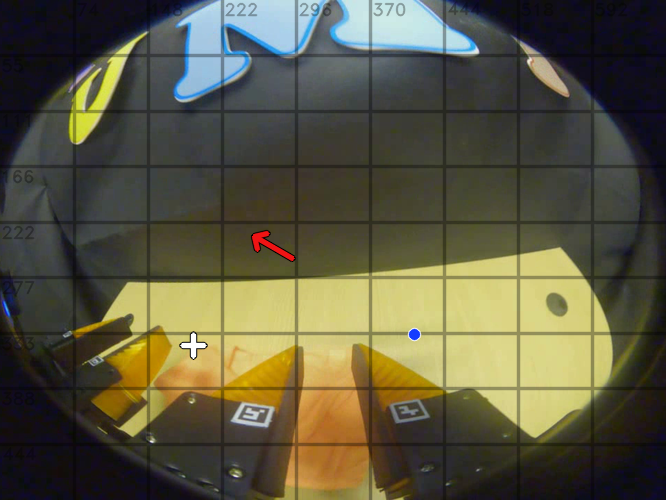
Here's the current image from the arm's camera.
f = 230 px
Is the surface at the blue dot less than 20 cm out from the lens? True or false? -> false
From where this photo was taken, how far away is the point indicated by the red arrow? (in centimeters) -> 32.4 cm
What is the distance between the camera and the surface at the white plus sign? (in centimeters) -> 26.7 cm
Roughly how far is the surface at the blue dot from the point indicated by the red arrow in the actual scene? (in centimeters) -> 27.9 cm
